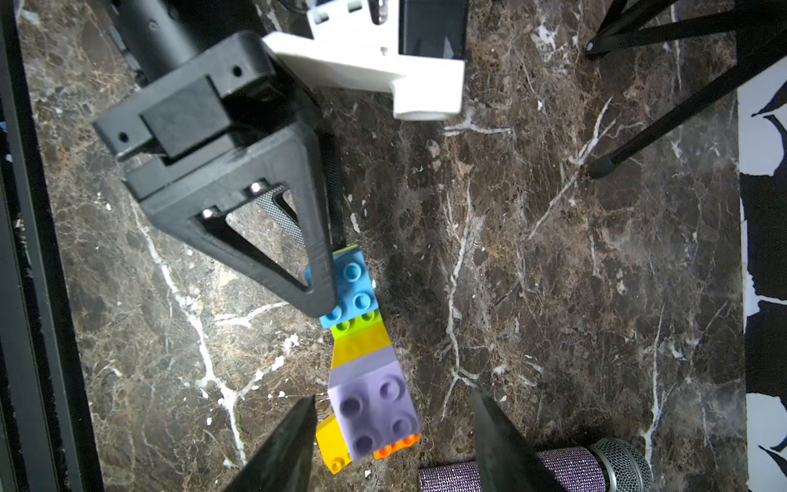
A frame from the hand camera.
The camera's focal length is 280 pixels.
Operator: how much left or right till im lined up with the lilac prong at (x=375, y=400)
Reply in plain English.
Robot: For the fingers to line up with the lilac prong at (x=375, y=400), the hand should shift 7 millimeters left.
